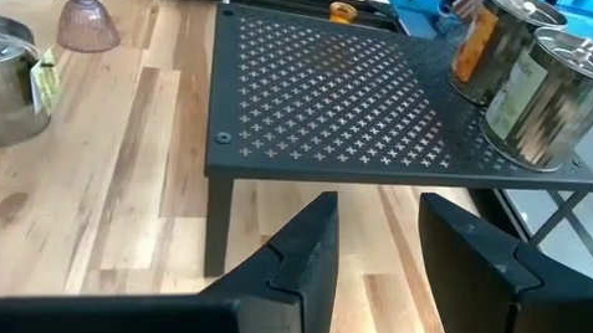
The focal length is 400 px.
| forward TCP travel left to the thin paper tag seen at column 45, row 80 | 10in |
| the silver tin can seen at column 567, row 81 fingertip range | 9in |
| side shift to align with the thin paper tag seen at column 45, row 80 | Left 11in |
